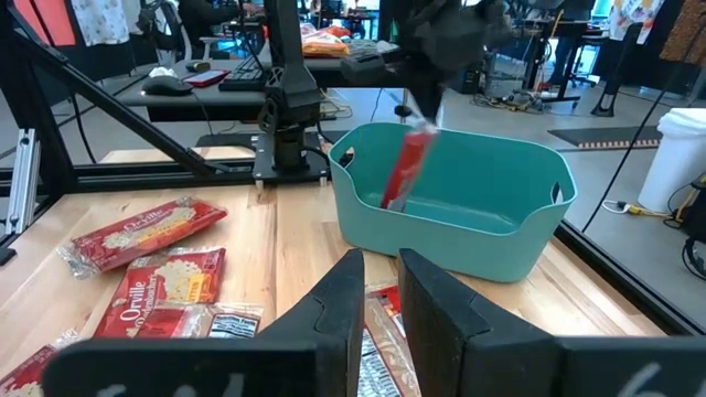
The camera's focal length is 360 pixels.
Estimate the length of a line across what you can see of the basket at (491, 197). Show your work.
Actual span ≈ 24.1 cm
Edges: (333, 181), (560, 219)
Span in pixels = √((560 - 333)² + (219 - 181)²) = 230 px
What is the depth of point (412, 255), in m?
0.100
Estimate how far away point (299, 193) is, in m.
0.582
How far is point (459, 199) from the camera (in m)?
0.546
